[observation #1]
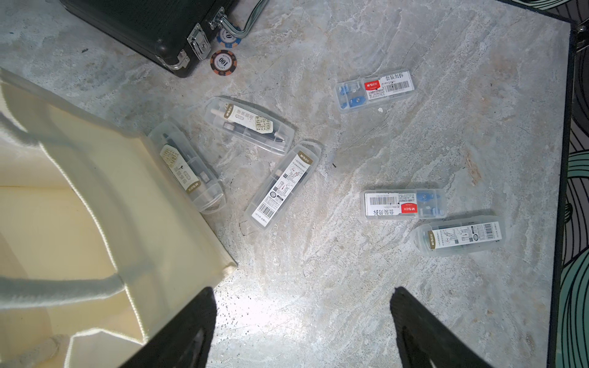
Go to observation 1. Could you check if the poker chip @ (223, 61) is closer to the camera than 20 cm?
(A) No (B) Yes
A
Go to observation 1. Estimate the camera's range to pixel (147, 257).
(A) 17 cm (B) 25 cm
A
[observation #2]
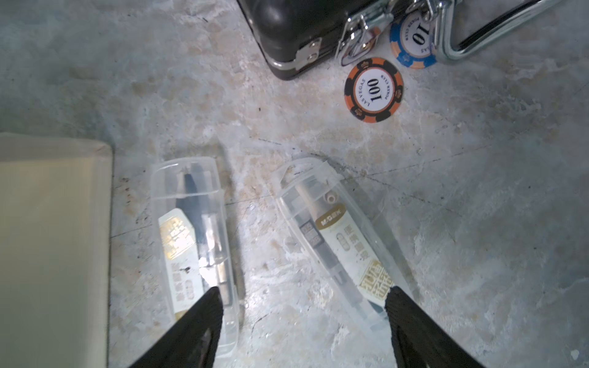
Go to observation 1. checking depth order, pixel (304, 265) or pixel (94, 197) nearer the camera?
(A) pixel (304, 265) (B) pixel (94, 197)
B
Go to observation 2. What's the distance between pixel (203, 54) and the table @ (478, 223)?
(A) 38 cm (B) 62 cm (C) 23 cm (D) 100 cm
C
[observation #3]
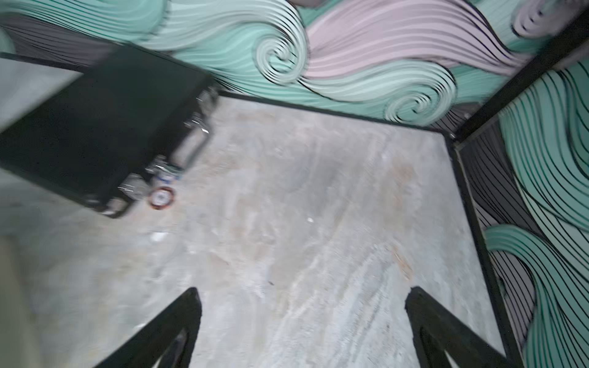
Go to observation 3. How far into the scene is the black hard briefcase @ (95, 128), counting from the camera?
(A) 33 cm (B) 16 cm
A
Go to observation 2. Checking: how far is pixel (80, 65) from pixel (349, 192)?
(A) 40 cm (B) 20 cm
B
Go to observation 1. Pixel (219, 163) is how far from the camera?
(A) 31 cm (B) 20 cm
A
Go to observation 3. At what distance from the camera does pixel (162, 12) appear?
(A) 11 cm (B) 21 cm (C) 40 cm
C
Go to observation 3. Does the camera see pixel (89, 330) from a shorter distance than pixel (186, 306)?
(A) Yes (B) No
B
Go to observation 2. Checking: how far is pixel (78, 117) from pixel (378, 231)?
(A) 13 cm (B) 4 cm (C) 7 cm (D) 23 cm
D
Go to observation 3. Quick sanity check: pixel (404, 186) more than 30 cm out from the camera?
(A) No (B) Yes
B
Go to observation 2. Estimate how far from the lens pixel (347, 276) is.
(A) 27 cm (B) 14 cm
B
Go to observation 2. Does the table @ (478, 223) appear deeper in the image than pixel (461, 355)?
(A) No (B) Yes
B
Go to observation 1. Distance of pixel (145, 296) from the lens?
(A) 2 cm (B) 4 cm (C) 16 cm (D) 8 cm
C
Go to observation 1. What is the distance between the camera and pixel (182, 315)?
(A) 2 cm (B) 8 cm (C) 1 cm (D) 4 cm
B
